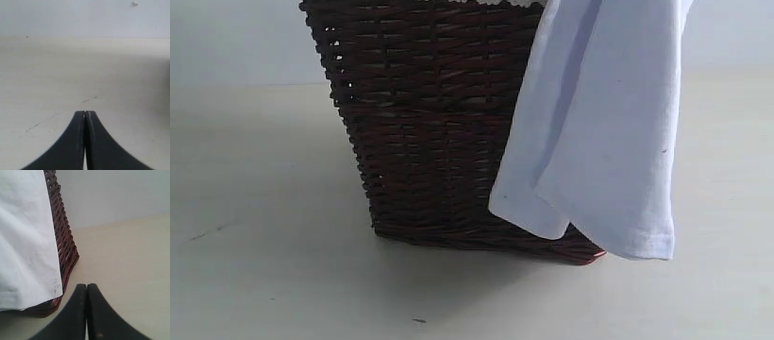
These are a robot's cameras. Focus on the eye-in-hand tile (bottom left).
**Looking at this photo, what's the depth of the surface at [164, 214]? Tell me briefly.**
It's about 64.5cm away.

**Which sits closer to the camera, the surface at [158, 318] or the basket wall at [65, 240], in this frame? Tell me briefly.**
The closer one is the surface at [158, 318].

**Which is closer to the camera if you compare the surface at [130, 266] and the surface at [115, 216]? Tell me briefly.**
That's the surface at [130, 266].

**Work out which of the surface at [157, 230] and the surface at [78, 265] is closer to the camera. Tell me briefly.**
It looks like the surface at [78, 265] is nearer.

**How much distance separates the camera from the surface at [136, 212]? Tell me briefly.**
Around 65.9cm.

